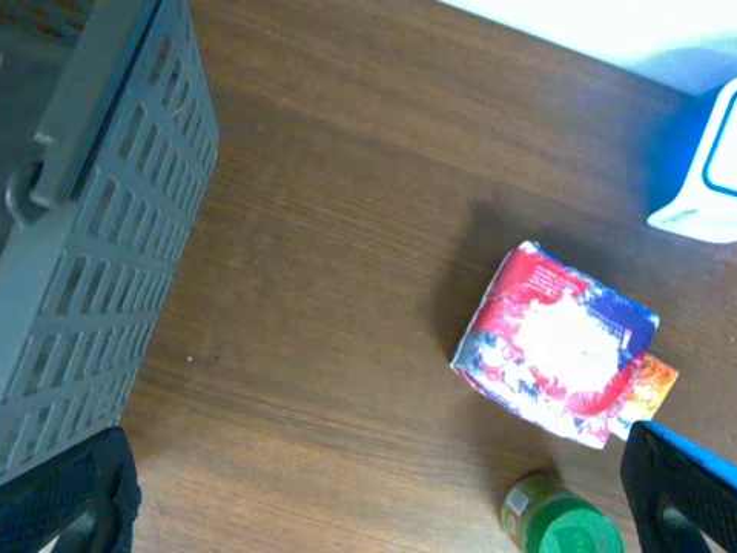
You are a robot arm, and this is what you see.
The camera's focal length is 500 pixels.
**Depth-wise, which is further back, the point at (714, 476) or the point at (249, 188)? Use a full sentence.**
Between the point at (249, 188) and the point at (714, 476), the one that lies farther from the camera is the point at (249, 188).

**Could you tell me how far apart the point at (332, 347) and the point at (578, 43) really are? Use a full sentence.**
The 3D distance between the point at (332, 347) and the point at (578, 43) comes to 37.3cm.

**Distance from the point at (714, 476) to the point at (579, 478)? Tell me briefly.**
The point at (579, 478) and the point at (714, 476) are 42.3cm apart.

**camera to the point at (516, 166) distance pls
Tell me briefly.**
The scene depth at the point at (516, 166) is 46.6cm.

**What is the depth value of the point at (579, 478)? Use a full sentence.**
The range from the camera to the point at (579, 478) is 43.9cm.

